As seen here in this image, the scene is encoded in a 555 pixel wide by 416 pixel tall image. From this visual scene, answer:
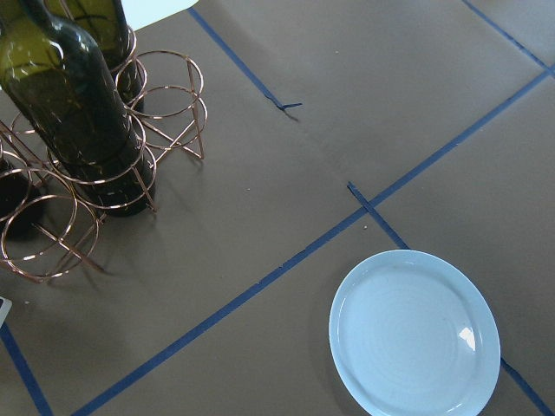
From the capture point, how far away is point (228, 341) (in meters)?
0.415

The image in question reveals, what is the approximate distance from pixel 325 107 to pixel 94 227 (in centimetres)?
32.5

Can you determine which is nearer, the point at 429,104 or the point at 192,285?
the point at 192,285

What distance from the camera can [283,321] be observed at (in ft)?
1.406

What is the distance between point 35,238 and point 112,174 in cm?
13.3

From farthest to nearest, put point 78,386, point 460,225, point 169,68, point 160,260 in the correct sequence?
point 169,68 > point 460,225 > point 160,260 > point 78,386

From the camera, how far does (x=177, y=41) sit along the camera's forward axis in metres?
0.563

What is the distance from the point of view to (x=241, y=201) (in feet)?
1.566

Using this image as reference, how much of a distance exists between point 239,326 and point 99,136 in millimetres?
230

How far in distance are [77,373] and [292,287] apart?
229 mm

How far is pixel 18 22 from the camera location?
0.264 metres

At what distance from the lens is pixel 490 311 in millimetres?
441

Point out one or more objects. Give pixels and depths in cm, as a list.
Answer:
- plate (415, 334): 43.2 cm

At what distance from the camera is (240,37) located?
0.577m

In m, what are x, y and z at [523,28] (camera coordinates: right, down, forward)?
(0.397, -0.295, 0.648)

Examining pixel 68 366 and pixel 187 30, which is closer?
pixel 68 366

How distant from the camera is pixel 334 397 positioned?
404mm

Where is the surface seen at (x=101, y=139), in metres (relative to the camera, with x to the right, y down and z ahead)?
(-0.149, -0.061, 0.342)
